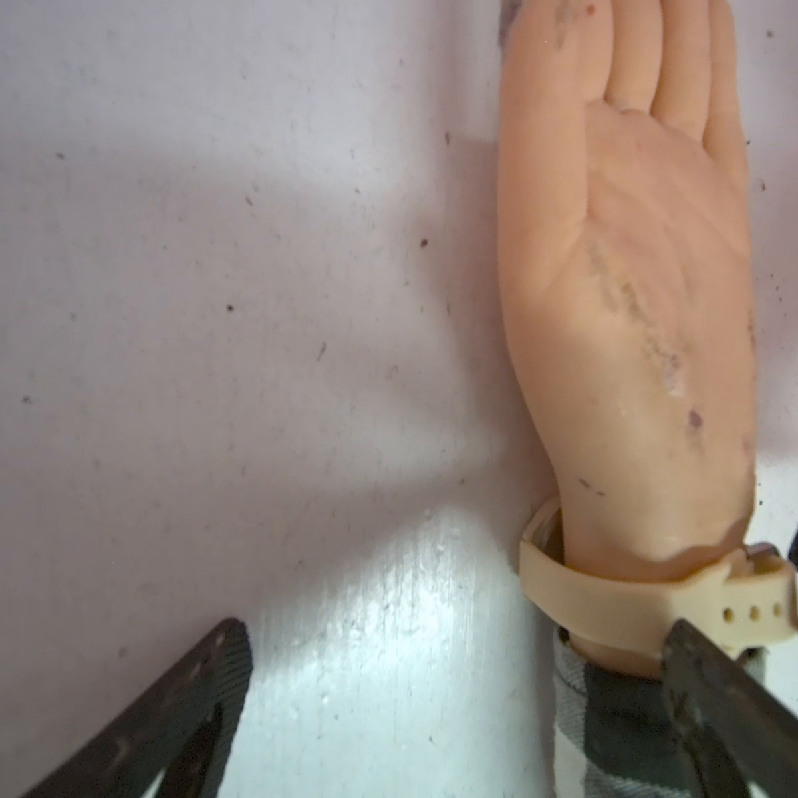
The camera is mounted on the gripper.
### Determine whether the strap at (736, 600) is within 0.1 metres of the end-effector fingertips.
yes

